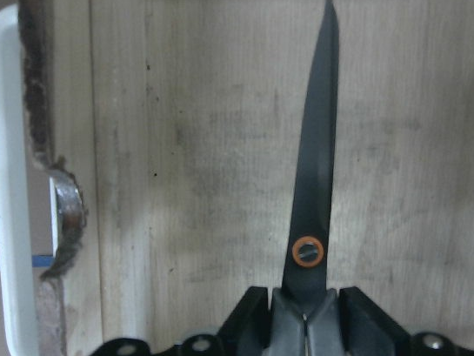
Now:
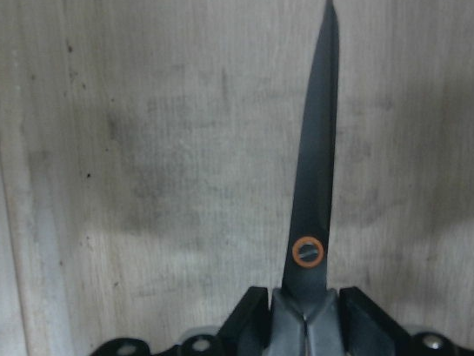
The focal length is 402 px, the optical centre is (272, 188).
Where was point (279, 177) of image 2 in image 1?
hidden
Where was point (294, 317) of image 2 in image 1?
moved
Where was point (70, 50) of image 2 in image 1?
[148, 68]
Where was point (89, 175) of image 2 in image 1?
[155, 174]
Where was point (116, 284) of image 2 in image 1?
[171, 270]
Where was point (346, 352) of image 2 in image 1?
on the gripper
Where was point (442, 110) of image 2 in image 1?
[463, 132]
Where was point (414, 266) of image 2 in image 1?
[433, 269]
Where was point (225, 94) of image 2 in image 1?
[276, 111]
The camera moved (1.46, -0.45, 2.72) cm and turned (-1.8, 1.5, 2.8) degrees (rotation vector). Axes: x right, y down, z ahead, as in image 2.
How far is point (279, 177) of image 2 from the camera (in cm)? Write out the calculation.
Match in image 1: hidden, so can't triangulate
Depth by eye ≈ 17.7 cm
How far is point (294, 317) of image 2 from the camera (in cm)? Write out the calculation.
Match in image 1: it moved, so can't triangulate
Depth by eye ≈ 13.9 cm
